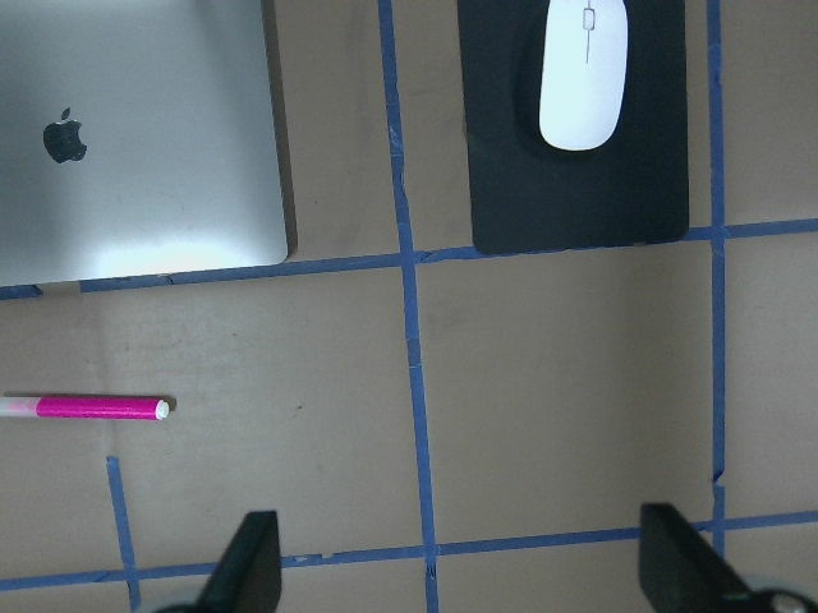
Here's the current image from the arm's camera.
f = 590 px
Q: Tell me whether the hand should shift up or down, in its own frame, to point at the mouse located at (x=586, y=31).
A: Up.
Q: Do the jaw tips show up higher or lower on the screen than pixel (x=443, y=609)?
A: Higher.
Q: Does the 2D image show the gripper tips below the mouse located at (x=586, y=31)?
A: Yes.
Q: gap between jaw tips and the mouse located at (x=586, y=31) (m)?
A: 0.37 m.
